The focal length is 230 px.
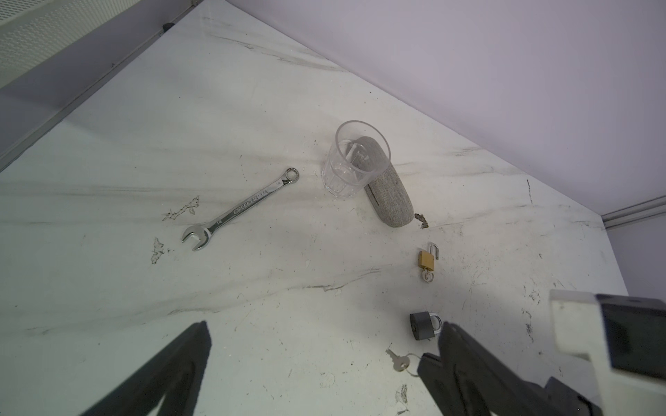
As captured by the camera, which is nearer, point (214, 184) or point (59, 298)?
point (59, 298)

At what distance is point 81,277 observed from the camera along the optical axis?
238 mm

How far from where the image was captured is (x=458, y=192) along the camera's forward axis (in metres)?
0.489

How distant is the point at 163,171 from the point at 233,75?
0.674ft

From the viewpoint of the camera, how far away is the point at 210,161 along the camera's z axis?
1.094 feet

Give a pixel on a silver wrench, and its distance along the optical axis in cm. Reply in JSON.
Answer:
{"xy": [239, 209], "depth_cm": 31.8}

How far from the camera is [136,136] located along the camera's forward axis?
0.313m

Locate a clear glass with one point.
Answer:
(355, 165)

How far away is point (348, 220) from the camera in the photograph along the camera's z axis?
37.1cm

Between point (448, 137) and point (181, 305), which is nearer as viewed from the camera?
point (181, 305)

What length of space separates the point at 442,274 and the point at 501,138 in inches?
15.89

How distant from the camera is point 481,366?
72mm

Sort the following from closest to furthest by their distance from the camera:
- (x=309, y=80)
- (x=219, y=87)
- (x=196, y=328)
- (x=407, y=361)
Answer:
(x=196, y=328)
(x=407, y=361)
(x=219, y=87)
(x=309, y=80)

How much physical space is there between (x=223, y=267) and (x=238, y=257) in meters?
0.020

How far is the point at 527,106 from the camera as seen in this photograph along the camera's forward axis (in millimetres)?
510

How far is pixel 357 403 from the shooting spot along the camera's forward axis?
10.83 inches

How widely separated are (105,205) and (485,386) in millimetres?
367

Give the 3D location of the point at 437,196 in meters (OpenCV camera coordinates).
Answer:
(0.218, -0.016, 0.463)

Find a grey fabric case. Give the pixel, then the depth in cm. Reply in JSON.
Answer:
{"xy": [389, 194], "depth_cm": 37.2}

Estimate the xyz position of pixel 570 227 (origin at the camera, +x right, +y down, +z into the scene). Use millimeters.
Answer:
(606, 52, 582)
